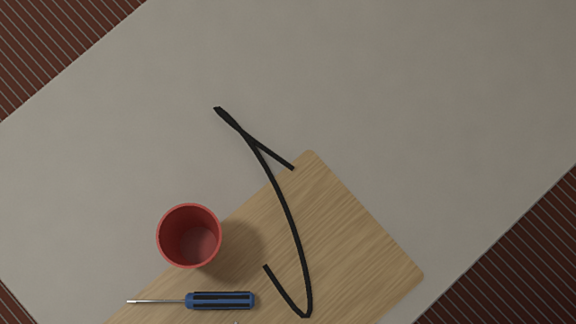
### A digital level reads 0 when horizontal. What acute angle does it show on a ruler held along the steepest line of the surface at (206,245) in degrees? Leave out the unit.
0

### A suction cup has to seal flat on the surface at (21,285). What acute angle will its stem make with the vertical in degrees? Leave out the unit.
0

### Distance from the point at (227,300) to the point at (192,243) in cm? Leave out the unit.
8.2

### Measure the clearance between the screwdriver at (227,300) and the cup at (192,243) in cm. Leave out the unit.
2.9

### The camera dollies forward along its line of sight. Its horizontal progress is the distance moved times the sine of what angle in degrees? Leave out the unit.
12

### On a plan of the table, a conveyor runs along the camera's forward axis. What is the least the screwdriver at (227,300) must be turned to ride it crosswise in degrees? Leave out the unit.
1

